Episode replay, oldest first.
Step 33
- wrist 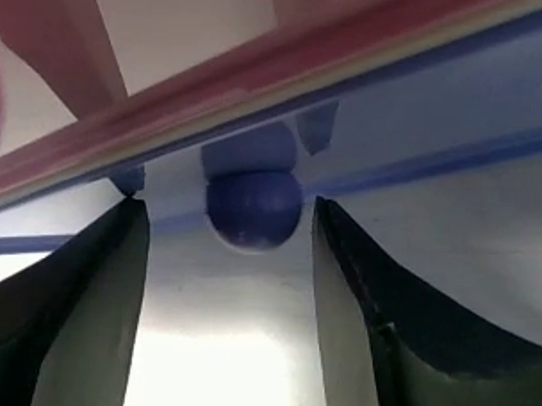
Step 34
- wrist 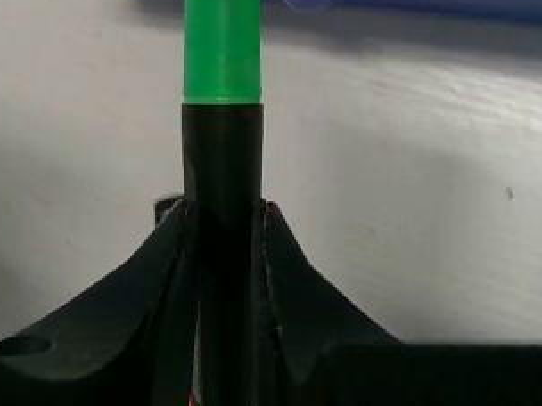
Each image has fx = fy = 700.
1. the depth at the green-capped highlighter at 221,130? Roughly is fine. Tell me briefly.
About 13 cm.
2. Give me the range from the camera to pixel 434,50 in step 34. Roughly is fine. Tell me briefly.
Roughly 24 cm.
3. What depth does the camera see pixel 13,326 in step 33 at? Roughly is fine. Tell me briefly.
The depth is 8 cm.
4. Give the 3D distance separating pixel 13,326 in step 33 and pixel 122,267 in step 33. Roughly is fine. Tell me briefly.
4 cm
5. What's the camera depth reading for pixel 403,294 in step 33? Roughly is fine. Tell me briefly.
It's 10 cm away.
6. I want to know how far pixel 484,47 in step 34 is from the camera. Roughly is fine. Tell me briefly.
Estimated at 23 cm.
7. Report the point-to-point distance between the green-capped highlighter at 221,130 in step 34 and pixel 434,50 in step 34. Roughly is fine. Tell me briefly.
Roughly 13 cm in a straight line.
